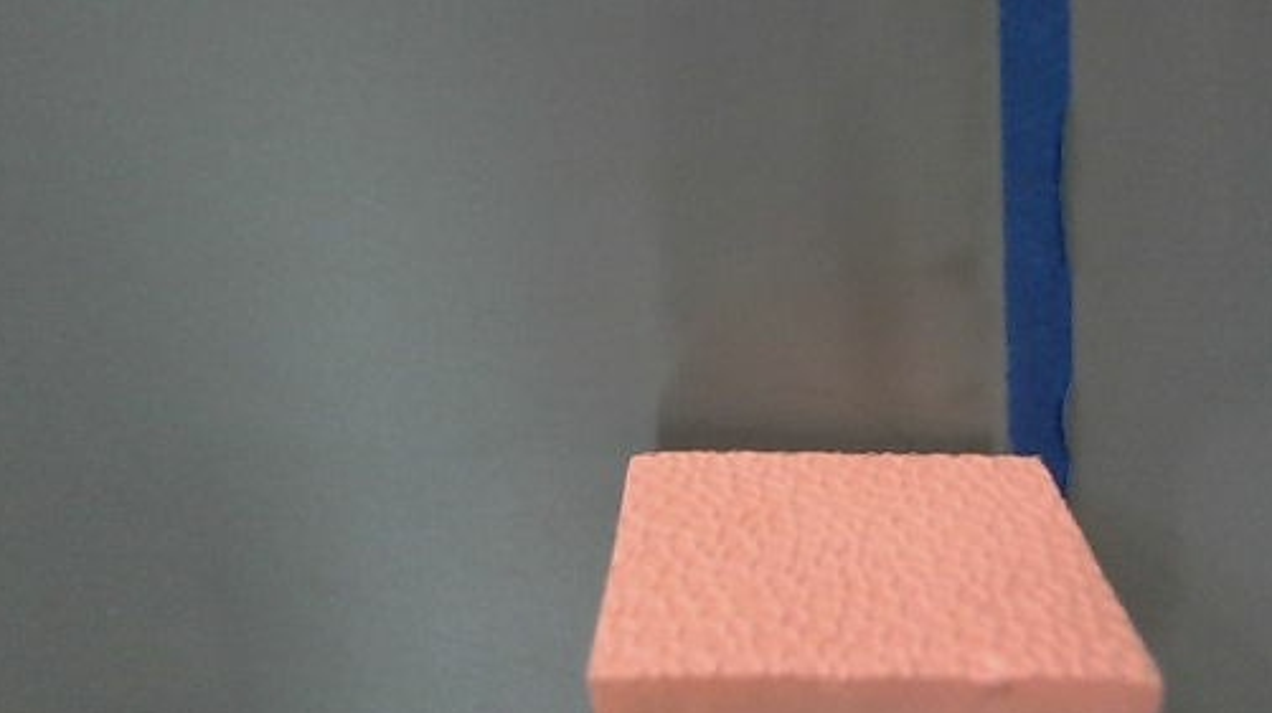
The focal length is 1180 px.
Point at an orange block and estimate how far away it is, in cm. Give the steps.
Position in the image: (877, 688)
Edge pixels: (592, 691), (1159, 691)
Span in pixels = 1159 − 592 = 567 px
True span ≈ 5.7 cm
Distance from the camera = focal length × true span / span in pixels = 1180 × 5.7 / 567 = 11.9 cm
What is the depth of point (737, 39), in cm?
16.5
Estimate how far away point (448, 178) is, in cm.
17.0
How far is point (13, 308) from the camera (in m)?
0.176
